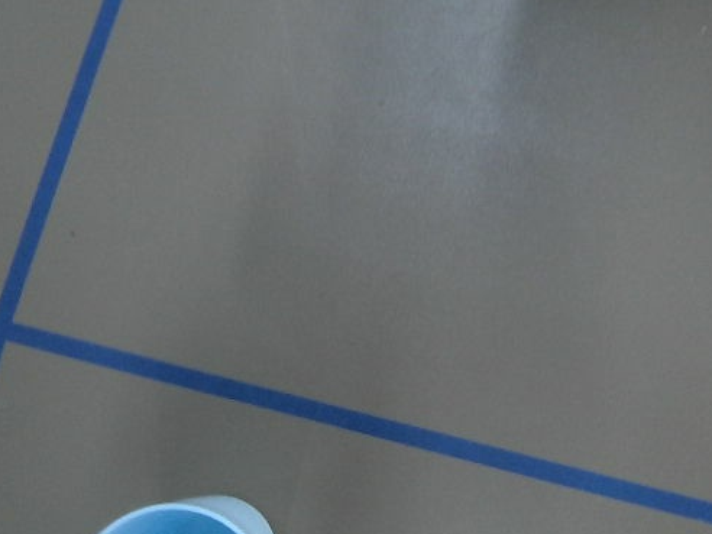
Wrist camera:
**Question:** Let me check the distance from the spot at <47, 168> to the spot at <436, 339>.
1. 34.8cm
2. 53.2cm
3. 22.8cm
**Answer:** 3.

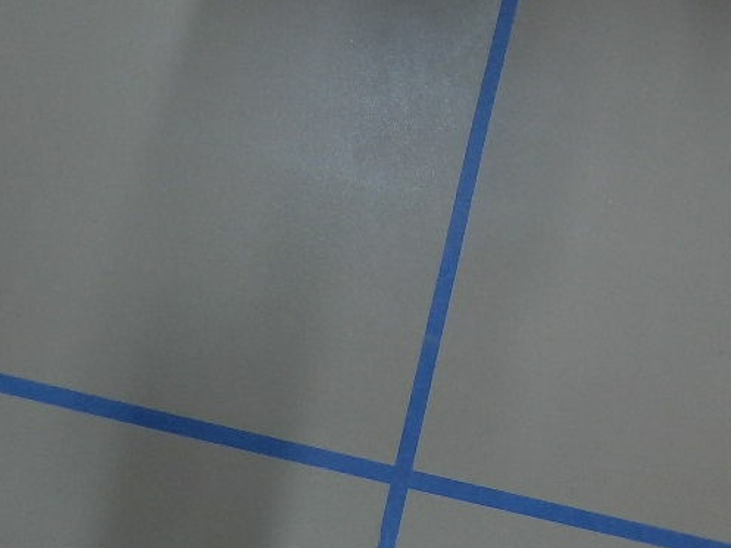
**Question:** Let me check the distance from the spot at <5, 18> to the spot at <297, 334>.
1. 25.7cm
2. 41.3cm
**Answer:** 1.

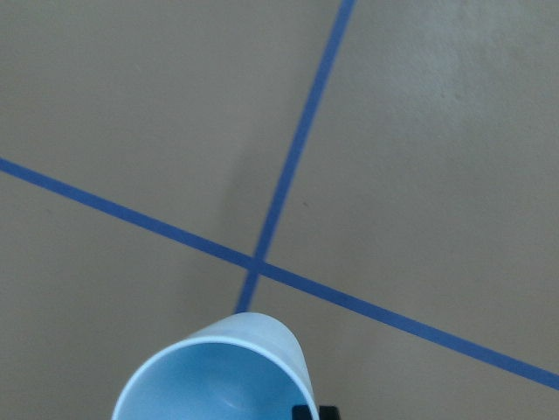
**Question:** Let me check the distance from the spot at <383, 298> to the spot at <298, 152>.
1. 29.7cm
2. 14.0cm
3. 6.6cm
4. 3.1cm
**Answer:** 2.

